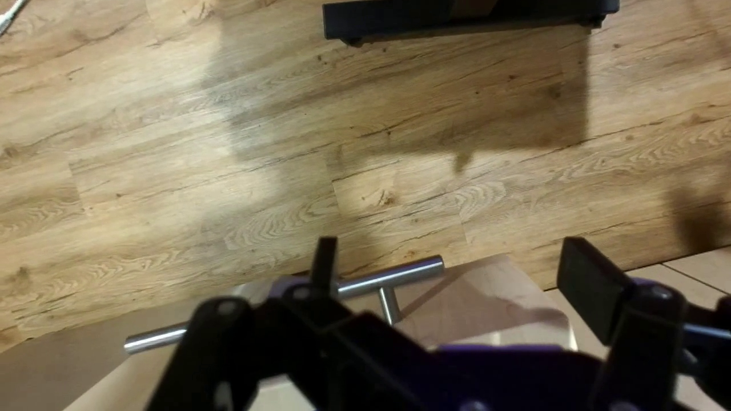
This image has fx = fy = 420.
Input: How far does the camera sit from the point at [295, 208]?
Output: 103.1 centimetres
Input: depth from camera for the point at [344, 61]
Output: 97.6 centimetres
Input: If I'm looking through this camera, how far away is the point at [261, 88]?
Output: 99.7 centimetres
